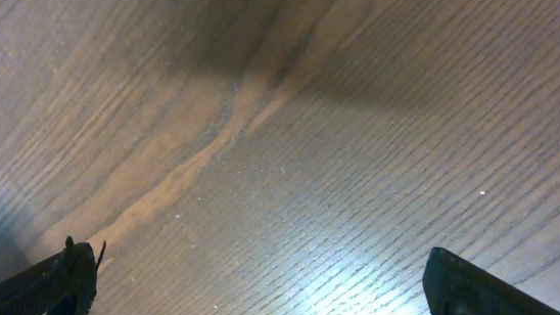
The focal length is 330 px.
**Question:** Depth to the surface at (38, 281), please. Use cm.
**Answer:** approximately 6.9 cm

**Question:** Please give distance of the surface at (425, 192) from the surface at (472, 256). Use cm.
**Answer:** approximately 4.4 cm

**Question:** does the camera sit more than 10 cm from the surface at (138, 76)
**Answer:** yep

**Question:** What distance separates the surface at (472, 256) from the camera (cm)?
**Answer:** approximately 19.7 cm

